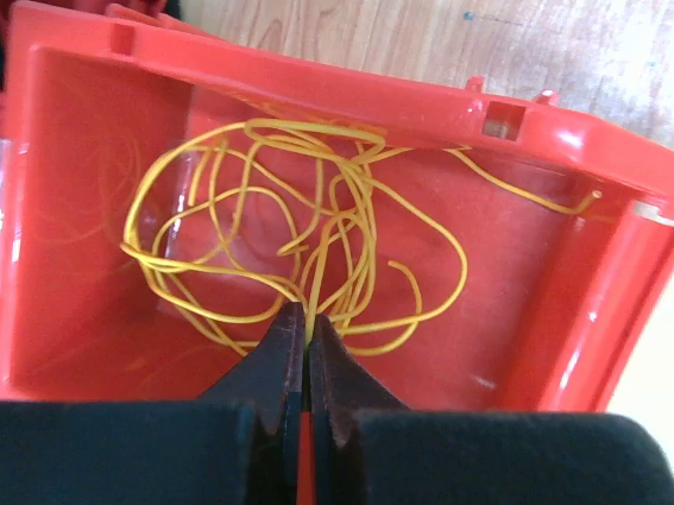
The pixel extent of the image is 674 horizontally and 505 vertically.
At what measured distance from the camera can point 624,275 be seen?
135mm

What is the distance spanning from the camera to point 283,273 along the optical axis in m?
0.201

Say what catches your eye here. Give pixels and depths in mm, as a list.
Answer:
- red bin (618, 264): 133 mm

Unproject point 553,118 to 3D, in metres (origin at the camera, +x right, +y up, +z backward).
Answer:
(0.041, 0.025, -0.099)

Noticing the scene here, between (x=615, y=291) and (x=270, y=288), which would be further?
(x=270, y=288)

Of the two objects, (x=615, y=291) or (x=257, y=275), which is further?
(x=257, y=275)

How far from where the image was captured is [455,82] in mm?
175

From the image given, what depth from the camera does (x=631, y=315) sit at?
14.5 centimetres

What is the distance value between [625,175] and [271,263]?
127mm

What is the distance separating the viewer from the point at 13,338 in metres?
0.147

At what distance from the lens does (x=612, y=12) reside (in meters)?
0.160

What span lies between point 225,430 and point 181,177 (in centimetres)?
18.3

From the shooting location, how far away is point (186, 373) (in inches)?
7.28

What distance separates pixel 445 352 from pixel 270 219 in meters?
0.083

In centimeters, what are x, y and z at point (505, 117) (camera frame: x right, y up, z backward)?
(3.3, 2.6, -10.2)

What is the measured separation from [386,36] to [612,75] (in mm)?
73

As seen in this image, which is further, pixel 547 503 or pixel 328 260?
pixel 328 260

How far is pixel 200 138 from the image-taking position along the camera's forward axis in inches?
7.43
